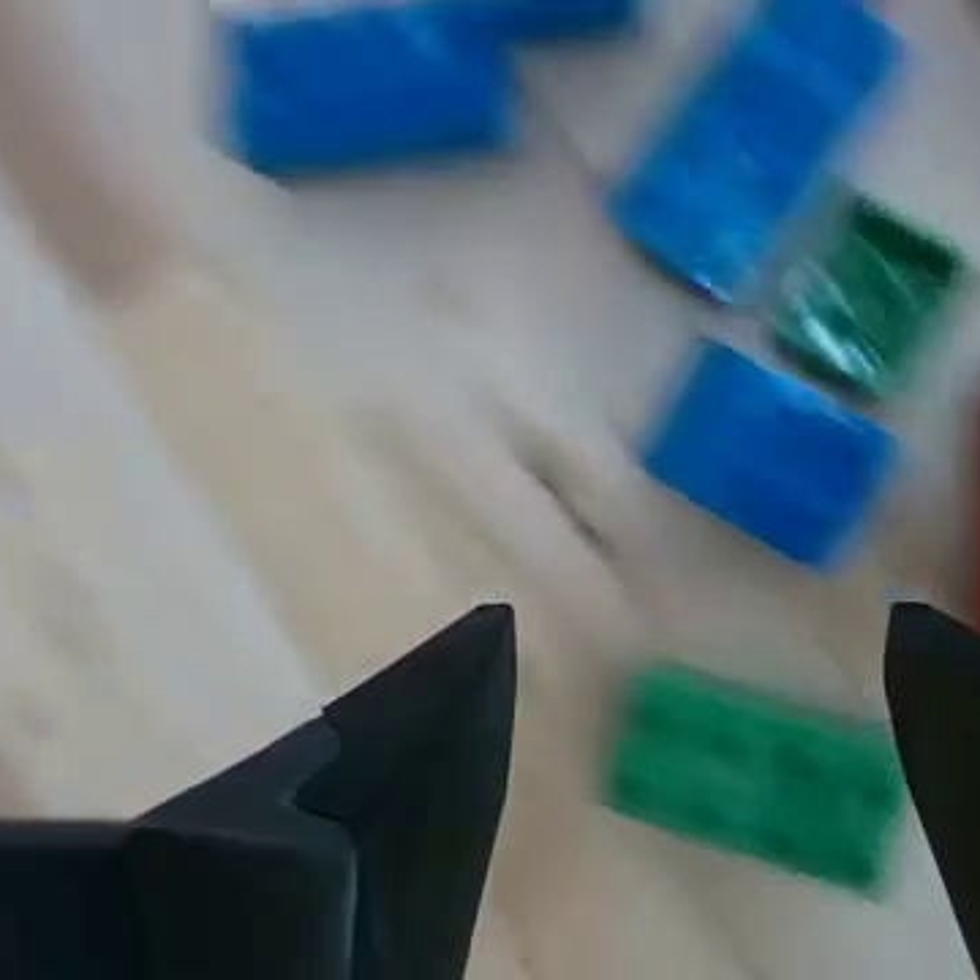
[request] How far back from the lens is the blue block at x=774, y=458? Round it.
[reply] Roughly 7 inches.
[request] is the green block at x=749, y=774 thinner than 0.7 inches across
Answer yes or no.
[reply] No.
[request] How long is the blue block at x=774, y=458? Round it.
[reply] Roughly 2 inches.
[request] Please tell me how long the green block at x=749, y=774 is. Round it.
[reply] Roughly 2 inches.
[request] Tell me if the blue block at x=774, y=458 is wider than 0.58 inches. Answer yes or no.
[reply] Yes.
